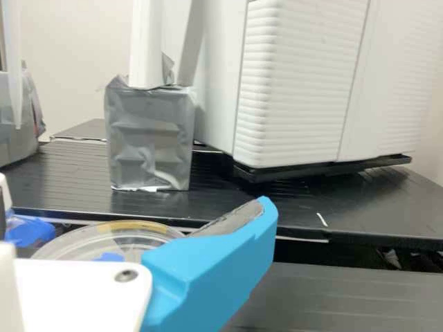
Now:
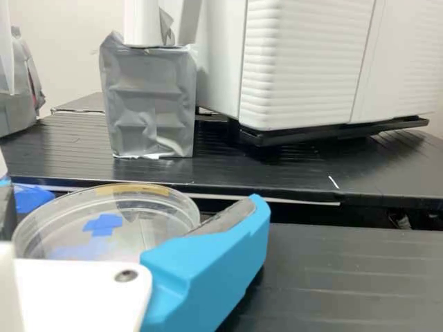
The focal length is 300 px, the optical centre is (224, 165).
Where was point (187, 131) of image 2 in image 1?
[184, 166]
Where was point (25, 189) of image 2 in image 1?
[27, 222]
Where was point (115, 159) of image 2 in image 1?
[113, 191]
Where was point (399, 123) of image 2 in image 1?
[384, 160]
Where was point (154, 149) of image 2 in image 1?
[152, 182]
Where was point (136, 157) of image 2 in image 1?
[134, 189]
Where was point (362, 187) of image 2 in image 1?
[348, 224]
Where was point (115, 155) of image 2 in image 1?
[113, 187]
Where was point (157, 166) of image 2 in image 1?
[154, 199]
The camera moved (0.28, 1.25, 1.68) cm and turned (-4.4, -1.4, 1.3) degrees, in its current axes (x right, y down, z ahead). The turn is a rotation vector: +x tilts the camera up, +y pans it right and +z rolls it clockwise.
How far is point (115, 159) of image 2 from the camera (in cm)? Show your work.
In image 1: (113, 191)
Lens distortion: small
Corrected for the turn = (113, 191) rotated by (4.4, 1.4, -1.3) degrees = (122, 170)
Shift in y = 170 - 159 = 11 px
Pixels from centre = 170 - 165 = 5 px
Depth = (focal length * move down - pixels from centre * move ahead) / shift = (300 * 1.25 - 5 * 1.68) / 11 = (375 - 8.4) / 11 = 366.6 / 11 = 33.3 cm
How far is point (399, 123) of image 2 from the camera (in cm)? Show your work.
In image 1: (384, 160)
Lens distortion: small
Corrected for the turn = (384, 160) rotated by (4.4, 1.4, -1.3) degrees = (394, 133)
Shift in y = 133 - 123 = 10 px
Pixels from centre = 133 - 165 = -32 px
Depth = (focal length * move down - pixels from centre * move ahead) / shift = (300 * 1.25 - (-32) * 1.68) / 10 = (375 - (-53.76)) / 10 = 428.76 / 10 = 42.9 cm
